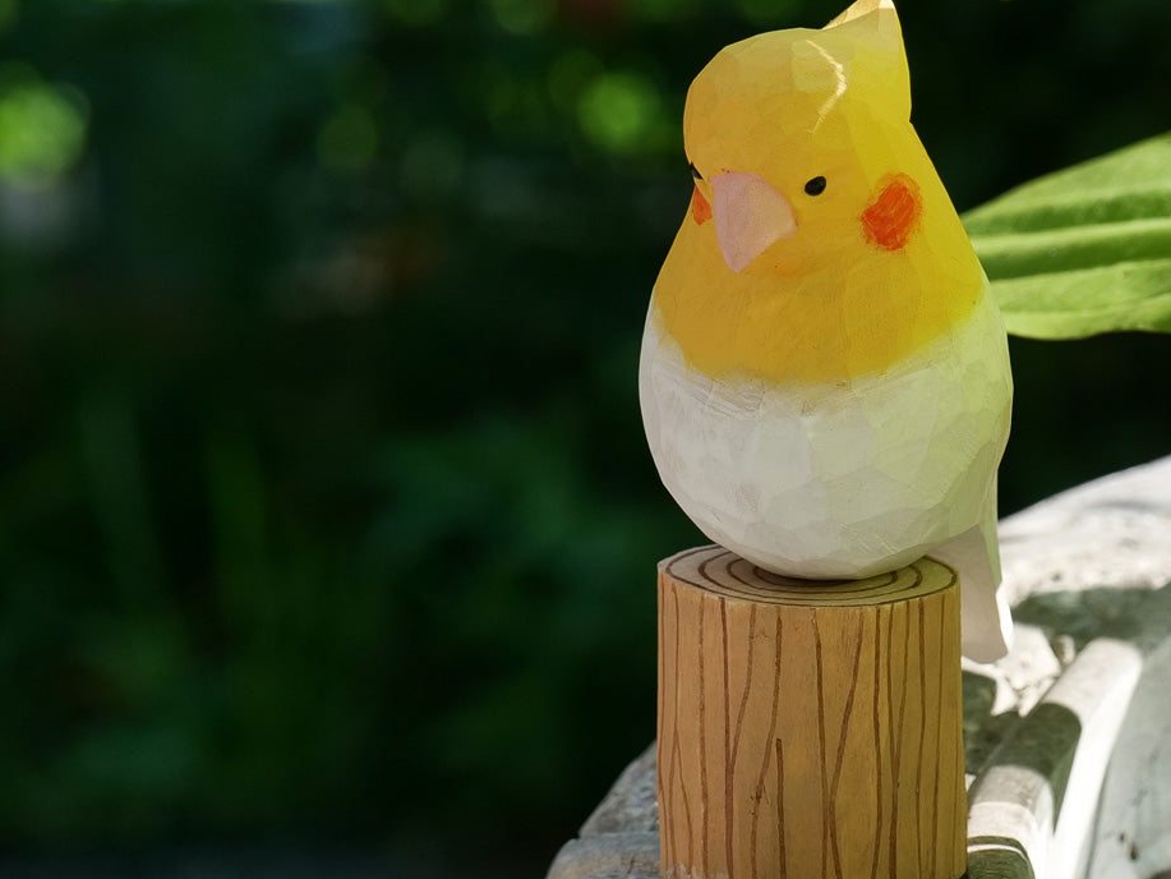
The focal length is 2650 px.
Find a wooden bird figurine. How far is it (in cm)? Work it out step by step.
Pixel: (828, 325)
Endpoints: (777, 35), (974, 656)
Span in the image = √((974 − 777)² + (656 − 35)²) = 651 px
Real span ≈ 7.4 cm
Distance = focal length × real span / span in the image = 2650 × 7.4 / 651 = 30.1 cm
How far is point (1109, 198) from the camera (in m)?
0.376
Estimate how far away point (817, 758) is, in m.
0.306
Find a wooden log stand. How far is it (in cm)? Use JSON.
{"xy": [807, 735], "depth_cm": 30.6}
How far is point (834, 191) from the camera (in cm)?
30.0
